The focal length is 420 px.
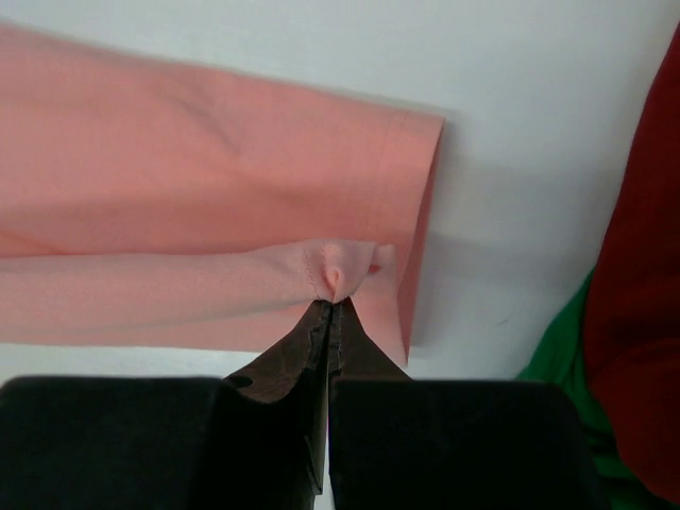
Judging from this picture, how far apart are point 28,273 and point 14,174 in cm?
5.8

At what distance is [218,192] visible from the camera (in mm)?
232

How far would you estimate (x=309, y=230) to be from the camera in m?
0.232

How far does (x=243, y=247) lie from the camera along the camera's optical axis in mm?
237

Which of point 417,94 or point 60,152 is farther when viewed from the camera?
point 60,152

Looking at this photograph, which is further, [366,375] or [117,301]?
[117,301]

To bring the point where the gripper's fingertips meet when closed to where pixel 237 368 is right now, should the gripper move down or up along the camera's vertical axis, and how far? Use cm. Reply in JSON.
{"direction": "down", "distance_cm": 5.2}

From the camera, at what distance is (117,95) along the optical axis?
0.758 feet

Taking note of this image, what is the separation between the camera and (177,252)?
0.240 m

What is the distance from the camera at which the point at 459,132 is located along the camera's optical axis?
0.217 meters

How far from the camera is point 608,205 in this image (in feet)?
0.706

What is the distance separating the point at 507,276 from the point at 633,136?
94mm

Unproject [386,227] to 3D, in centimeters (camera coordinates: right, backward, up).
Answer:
(2.0, -22.8, 1.4)

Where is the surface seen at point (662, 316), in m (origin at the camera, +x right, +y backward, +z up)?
(0.133, -0.175, -0.027)

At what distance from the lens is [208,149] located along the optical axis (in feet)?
0.744

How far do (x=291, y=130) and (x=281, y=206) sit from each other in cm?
4.2

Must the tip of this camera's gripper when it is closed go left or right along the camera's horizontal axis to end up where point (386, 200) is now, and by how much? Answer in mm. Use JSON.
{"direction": "right", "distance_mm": 25}

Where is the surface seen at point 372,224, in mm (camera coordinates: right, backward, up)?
(13, -228, 15)

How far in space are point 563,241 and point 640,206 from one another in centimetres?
3.8

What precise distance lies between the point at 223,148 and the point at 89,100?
0.084m

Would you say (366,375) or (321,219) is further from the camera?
(321,219)

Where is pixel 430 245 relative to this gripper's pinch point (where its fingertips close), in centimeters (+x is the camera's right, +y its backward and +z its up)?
(5.0, -7.9, 2.2)

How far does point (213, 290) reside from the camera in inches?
9.12

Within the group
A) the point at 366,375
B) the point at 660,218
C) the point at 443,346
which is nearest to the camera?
the point at 366,375

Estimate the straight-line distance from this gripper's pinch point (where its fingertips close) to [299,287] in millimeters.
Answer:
77

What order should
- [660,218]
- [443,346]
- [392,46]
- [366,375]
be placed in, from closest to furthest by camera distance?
[366,375], [660,218], [392,46], [443,346]

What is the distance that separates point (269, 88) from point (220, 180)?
56 mm
